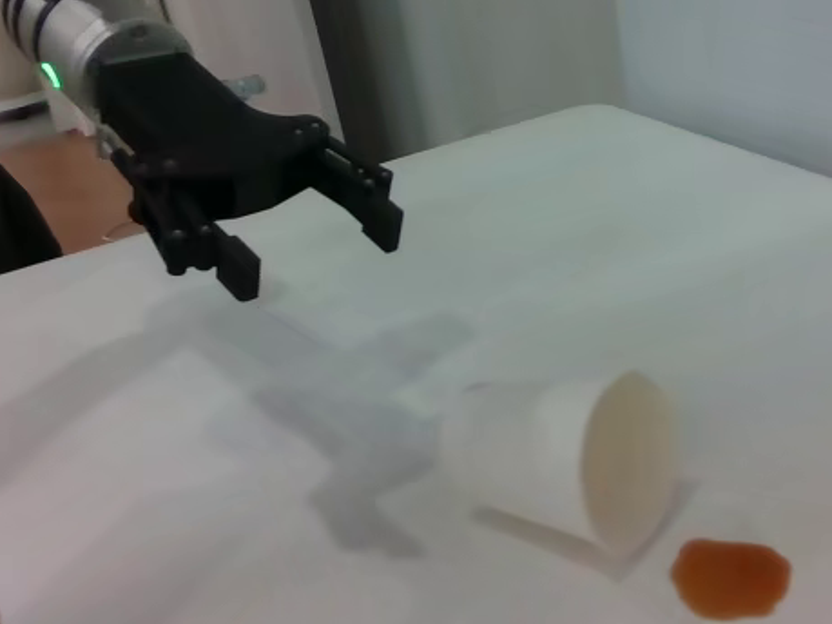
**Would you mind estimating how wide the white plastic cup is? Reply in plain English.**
Somewhere near 6.4 centimeters.

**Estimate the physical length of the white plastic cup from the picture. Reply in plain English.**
Approximately 10.6 centimeters.

